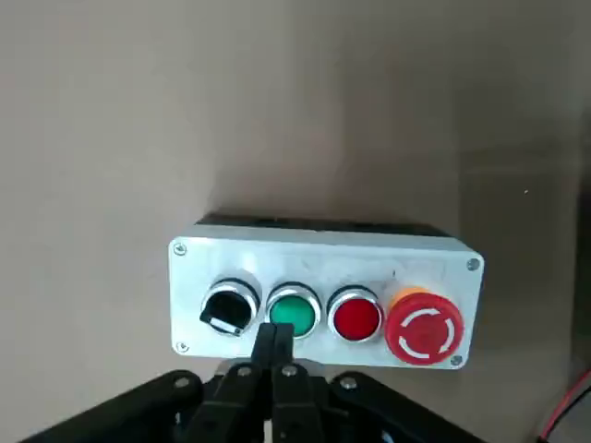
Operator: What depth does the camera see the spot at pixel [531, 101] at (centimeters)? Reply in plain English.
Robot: The spot at pixel [531, 101] lies at roughly 23.4 cm from the camera.
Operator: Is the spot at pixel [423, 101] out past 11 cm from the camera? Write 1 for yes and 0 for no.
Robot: 1
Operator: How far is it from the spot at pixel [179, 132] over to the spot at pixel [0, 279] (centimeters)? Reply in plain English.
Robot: Measured in 3D, the distance from the spot at pixel [179, 132] to the spot at pixel [0, 279] is 17.7 cm.
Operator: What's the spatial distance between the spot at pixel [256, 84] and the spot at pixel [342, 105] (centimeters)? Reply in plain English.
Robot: Measured in 3D, the distance from the spot at pixel [256, 84] to the spot at pixel [342, 105] is 5.8 cm.
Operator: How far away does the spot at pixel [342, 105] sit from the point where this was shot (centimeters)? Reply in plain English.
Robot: The spot at pixel [342, 105] sits 23.6 cm from the camera.
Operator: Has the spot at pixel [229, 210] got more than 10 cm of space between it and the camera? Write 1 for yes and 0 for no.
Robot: 1
